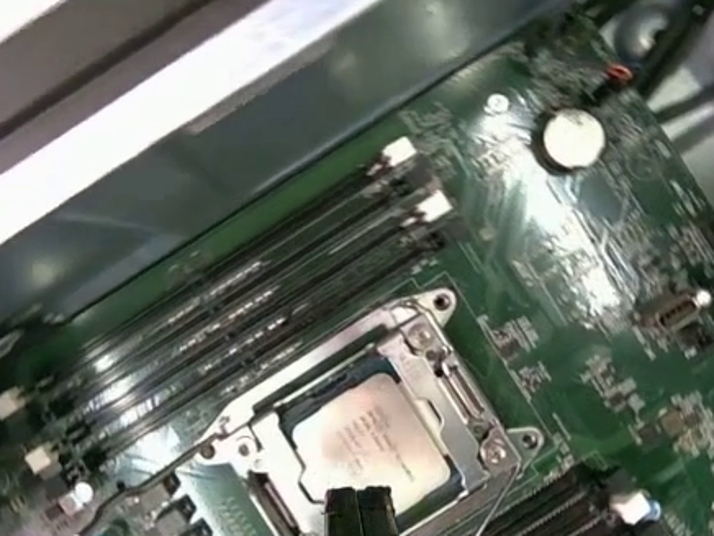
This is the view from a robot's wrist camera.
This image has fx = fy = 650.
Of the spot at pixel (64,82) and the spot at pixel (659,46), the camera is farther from the spot at pixel (659,46).
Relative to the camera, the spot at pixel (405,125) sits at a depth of 9 inches.
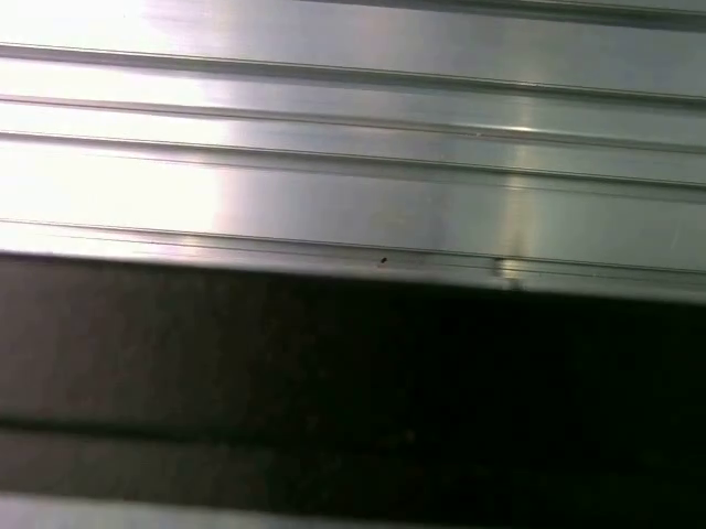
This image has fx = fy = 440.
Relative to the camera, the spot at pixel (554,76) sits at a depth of 8 inches.
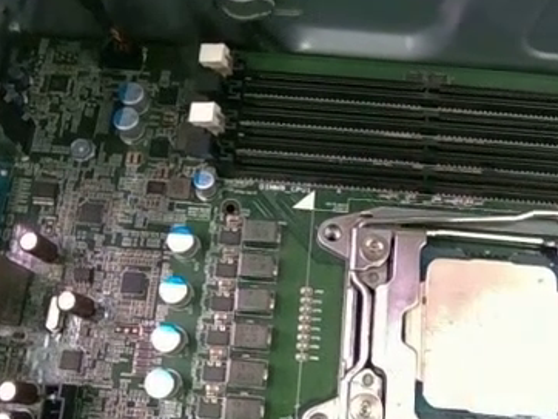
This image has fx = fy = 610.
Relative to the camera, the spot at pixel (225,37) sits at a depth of 8 inches.
